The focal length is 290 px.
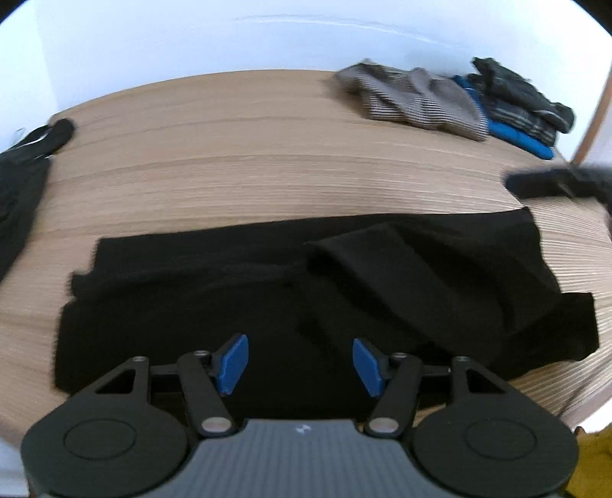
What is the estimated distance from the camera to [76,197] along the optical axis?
0.344 m

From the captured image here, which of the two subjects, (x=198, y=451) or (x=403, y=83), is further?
(x=403, y=83)

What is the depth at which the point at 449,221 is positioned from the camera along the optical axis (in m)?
0.323

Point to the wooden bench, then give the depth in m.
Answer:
(249, 172), 0.374 m

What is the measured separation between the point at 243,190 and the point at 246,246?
10.3 cm

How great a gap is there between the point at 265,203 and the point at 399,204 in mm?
172

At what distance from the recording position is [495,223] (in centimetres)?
32.7

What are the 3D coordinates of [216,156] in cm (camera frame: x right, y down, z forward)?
(-13.7, -16.8, 39.9)

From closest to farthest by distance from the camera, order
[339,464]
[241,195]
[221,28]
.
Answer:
[339,464]
[241,195]
[221,28]

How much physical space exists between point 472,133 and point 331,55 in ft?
1.307

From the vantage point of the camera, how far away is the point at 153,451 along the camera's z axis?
0.044 m

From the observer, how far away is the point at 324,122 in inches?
18.62

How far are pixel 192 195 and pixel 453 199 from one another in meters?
0.366

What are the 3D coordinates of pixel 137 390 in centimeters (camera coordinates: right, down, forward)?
(-4.9, 3.7, 6.7)

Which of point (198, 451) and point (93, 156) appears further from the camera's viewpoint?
point (93, 156)

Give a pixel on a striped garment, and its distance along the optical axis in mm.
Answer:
(420, 100), 466 mm

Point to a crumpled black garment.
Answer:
(19,191)

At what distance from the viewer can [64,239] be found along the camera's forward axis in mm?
294

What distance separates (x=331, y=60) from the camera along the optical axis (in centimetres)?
58.7

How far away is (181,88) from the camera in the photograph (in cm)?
54.8
